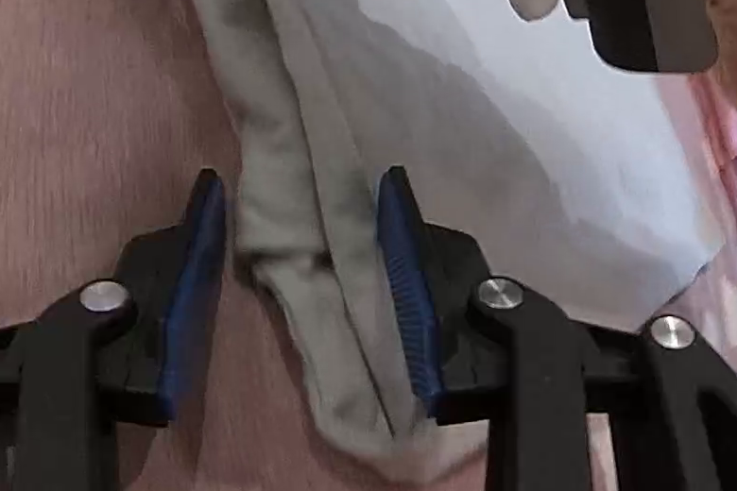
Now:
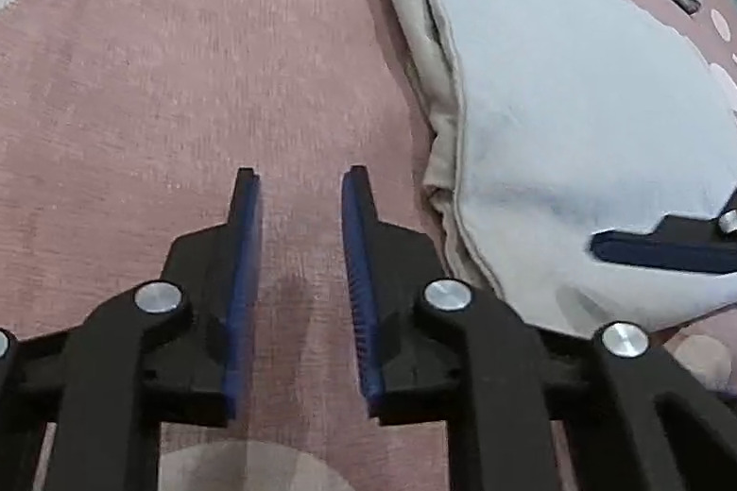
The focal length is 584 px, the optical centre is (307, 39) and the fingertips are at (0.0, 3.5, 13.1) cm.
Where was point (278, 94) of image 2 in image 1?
out of view
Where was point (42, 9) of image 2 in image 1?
out of view
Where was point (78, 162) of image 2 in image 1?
out of view
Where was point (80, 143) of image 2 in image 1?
out of view
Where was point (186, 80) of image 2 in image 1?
out of view
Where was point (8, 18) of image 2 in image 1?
out of view
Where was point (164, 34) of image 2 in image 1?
out of view
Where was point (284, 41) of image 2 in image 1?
[11, 29]
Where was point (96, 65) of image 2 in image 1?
out of view
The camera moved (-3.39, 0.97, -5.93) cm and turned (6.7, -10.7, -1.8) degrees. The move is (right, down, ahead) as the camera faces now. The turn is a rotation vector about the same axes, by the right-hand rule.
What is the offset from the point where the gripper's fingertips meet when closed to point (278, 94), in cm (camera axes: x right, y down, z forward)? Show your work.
Match in image 1: out of view, so can't triangulate
Estimated depth ≈ 16.8 cm
Right of the camera = (x − centre x) × depth / focal length = (278 − 307) × 16.8 / 584 = -0.8 cm
Down from the camera = (y − centre y) × depth / focal length = (94 − 39) × 16.8 / 584 = 1.6 cm
From the fingertips = (right, down, depth) − fingertips = (-0.8, 1.6, 16.8) − (0.0, 3.5, 13.1) = (-0.8, -1.9, 3.7) cm
Between the fingers? no
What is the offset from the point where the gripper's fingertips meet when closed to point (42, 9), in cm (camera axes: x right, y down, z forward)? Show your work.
Match in image 1: out of view, so can't triangulate
Estimated depth ≈ 14.8 cm
Right of the camera ≈ -7.2 cm
Down from the camera ≈ -0.8 cm
From the fingertips = (right, down, depth) − fingertips = (-7.2, -0.8, 14.8) − (0.0, 3.5, 13.1) = (-7.2, -4.3, 1.7) cm
Between the fingers? no
